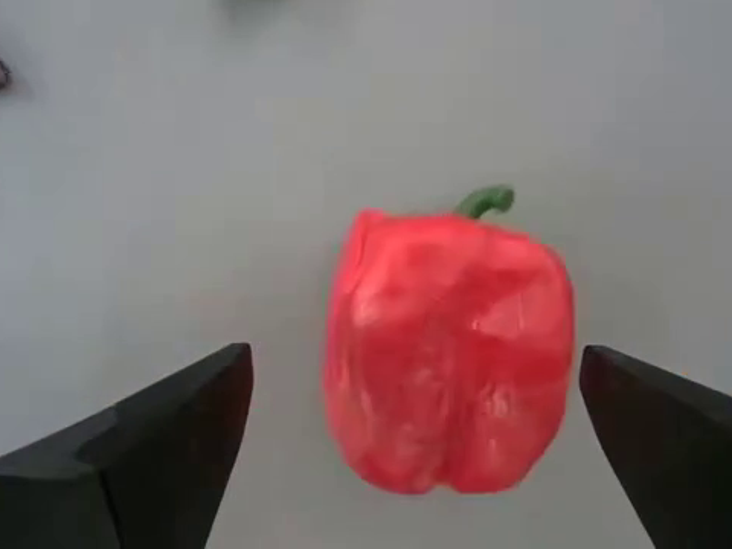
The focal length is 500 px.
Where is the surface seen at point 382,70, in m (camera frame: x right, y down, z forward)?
(0.006, -0.076, 0.185)

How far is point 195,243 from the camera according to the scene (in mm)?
172

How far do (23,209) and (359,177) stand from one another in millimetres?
113

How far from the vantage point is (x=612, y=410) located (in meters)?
0.094

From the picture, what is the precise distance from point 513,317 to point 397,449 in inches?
1.73

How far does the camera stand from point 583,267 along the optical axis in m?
0.197

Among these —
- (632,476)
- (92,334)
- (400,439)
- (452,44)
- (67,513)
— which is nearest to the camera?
(67,513)

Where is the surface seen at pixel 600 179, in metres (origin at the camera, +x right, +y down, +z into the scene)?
(0.096, -0.039, 0.200)

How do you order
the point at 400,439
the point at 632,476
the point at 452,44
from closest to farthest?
the point at 632,476
the point at 400,439
the point at 452,44

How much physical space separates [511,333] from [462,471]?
0.037 meters

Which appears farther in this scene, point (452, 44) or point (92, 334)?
point (452, 44)

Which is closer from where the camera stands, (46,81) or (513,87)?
(46,81)

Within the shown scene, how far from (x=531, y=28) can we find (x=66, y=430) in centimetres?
20.7

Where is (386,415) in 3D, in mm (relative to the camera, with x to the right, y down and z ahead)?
(5, 35, 122)

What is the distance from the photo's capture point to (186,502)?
3.05 inches

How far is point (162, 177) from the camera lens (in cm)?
17.1

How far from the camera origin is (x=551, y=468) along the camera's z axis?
0.627 feet

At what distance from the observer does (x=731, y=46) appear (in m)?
0.213

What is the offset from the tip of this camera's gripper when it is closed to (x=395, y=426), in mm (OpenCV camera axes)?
(-5, 17, 12)

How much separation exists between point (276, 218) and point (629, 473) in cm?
13.2

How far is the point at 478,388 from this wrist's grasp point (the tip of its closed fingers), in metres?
0.023

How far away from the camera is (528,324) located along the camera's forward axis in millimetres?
124

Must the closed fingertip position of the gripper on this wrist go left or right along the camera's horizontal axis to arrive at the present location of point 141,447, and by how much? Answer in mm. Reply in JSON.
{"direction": "left", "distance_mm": 42}

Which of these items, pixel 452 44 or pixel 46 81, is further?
pixel 452 44

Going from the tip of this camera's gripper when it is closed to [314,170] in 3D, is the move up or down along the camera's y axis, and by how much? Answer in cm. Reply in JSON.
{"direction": "up", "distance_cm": 5.8}

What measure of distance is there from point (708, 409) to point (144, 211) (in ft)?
0.543

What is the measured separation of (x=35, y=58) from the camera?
165 millimetres
